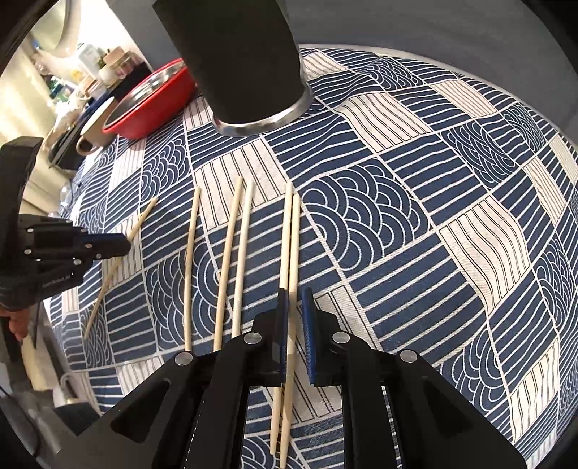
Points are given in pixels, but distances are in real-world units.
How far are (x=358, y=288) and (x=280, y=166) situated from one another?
111mm

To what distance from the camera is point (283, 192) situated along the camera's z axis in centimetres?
16.4

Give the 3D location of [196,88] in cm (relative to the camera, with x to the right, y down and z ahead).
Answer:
(-14.1, -23.2, 26.1)

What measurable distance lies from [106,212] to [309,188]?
262 mm

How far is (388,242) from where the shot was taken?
0.133 metres

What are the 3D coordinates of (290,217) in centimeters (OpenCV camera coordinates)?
(0.1, -1.6, 15.4)

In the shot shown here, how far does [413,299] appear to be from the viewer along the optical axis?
117 mm

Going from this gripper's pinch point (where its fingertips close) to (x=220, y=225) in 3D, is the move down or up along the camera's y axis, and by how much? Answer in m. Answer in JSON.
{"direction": "up", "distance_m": 0.048}

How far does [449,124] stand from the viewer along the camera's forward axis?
0.516 feet

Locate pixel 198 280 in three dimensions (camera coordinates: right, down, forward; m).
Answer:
(-0.066, 0.030, 0.153)

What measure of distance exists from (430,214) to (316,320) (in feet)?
0.361

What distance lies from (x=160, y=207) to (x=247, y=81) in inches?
5.62

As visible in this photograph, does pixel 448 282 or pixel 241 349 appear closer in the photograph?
pixel 241 349

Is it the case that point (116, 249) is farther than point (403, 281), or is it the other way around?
point (116, 249)

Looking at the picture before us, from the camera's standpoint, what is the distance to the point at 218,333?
13.3cm

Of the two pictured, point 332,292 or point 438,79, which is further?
point 438,79

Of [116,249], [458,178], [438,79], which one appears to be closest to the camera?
[458,178]

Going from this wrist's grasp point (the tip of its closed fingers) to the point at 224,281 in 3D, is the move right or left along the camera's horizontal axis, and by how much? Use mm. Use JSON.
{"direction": "left", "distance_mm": 44}

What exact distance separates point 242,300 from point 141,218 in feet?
0.466

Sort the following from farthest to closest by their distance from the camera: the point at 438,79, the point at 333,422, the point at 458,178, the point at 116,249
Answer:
the point at 438,79, the point at 116,249, the point at 458,178, the point at 333,422

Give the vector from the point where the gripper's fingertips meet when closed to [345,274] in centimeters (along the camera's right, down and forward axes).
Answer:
(3.4, -1.6, 0.4)

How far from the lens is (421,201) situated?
138 millimetres

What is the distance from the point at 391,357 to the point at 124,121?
1.106 ft

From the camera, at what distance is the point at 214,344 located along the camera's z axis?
13.1 cm

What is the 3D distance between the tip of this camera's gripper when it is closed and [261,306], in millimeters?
20

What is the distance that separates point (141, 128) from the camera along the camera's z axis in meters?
0.227

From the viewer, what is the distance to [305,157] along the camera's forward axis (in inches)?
6.79
